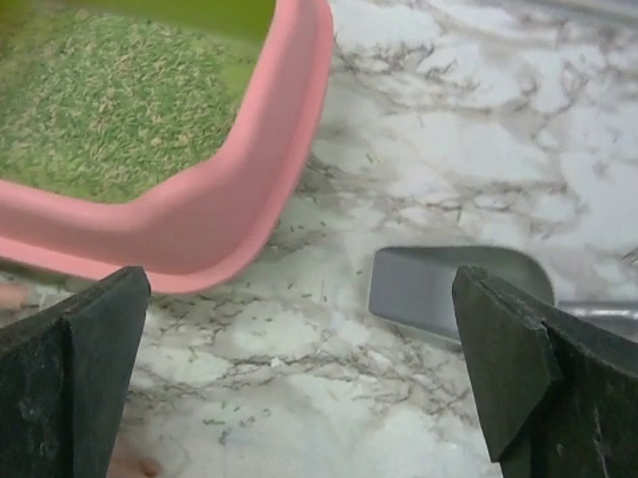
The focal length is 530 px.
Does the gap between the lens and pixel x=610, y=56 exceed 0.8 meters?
Nope.

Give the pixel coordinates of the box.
x=230, y=210

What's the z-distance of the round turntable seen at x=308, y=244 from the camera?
No round turntable visible.

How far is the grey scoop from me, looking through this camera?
0.410 meters.

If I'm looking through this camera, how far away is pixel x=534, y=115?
0.475 meters.

